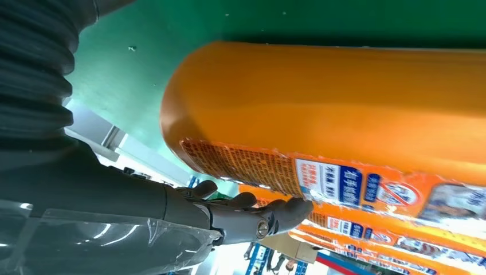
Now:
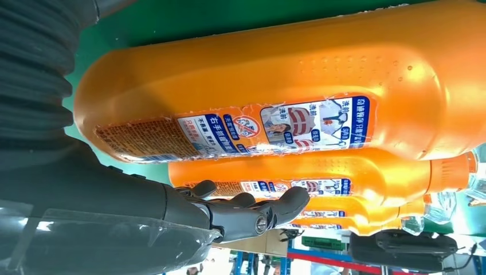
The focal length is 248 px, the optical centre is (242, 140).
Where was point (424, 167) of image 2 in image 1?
out of view
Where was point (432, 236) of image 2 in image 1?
out of view
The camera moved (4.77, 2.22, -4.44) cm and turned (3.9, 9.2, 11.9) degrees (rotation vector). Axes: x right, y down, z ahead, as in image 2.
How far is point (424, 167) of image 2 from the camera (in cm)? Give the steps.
Same point in image 1: out of view, so can't triangulate
Depth by eye ≈ 19.0 cm
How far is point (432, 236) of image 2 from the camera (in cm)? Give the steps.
Same point in image 1: out of view, so can't triangulate
Depth by eye ≈ 64.0 cm
